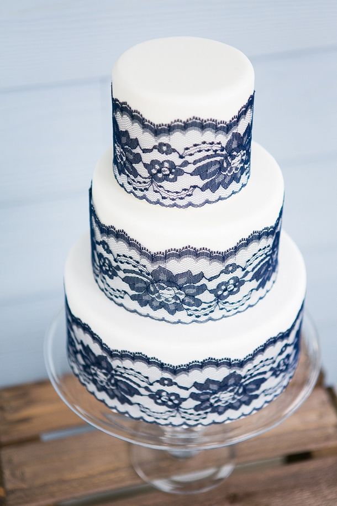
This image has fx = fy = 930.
**Question:** I'm curious how long the bottom tier of cake at (184,351) is.
**Answer:** 24.2 centimetres.

**Question:** What's the minimum gripper opening that fits around the wedding cake at (185,247)?
**Answer:** 22.8 centimetres.

**Question:** What depth does the camera see the wedding cake at (185,247) at?
**Answer:** 90.1 centimetres.

**Question:** what length is the wedding cake at (185,247)
**Answer:** 39.0 centimetres.

